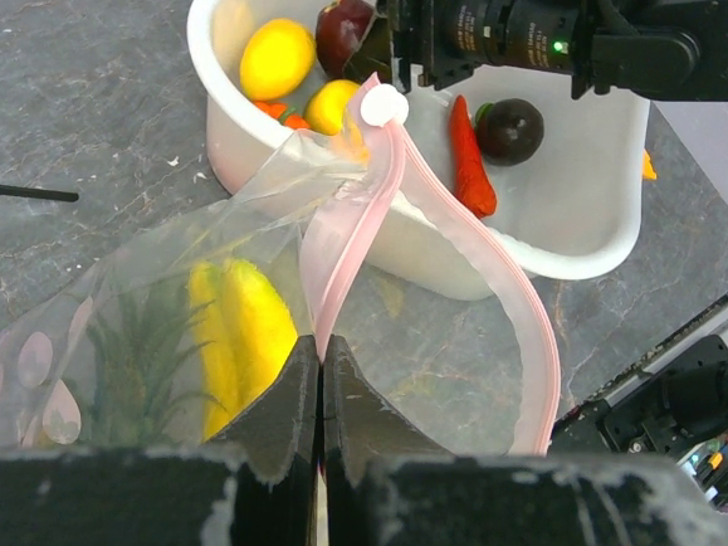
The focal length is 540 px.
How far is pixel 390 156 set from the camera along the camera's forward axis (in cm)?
18.6

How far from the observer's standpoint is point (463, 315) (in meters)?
0.497

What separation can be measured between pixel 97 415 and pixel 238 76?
296 millimetres

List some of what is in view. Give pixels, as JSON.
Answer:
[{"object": "pink zipper", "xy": [356, 237]}, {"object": "banana", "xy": [250, 323]}]

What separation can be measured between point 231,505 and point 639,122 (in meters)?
0.501

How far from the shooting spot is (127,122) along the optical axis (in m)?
0.447

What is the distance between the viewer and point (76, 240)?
39.7 cm

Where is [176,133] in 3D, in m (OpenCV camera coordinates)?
(-0.162, -0.120, 0.460)

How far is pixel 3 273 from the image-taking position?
370mm

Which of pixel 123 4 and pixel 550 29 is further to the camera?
pixel 123 4

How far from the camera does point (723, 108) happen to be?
0.687m

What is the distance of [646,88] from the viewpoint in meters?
0.327

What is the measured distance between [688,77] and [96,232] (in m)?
0.403

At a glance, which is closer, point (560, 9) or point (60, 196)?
point (560, 9)

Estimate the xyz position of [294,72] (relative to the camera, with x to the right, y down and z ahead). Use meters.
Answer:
(-0.061, -0.173, 0.469)

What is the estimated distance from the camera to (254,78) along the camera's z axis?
455 mm

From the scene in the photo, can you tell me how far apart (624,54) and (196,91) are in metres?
0.342

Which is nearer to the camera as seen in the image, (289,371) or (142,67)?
(289,371)
